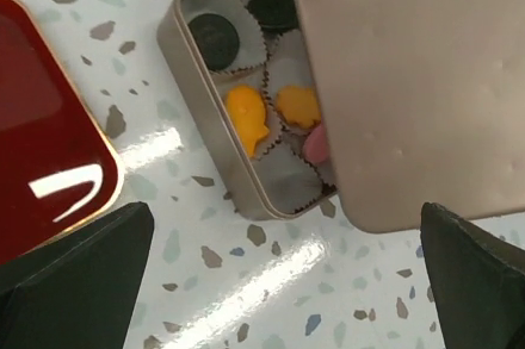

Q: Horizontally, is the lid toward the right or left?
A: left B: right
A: B
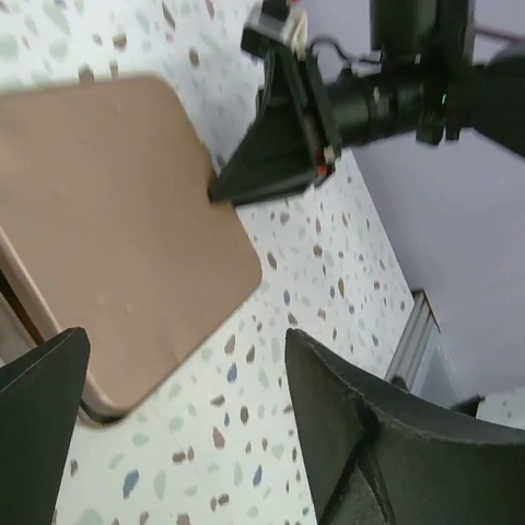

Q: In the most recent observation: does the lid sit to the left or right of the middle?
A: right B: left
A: B
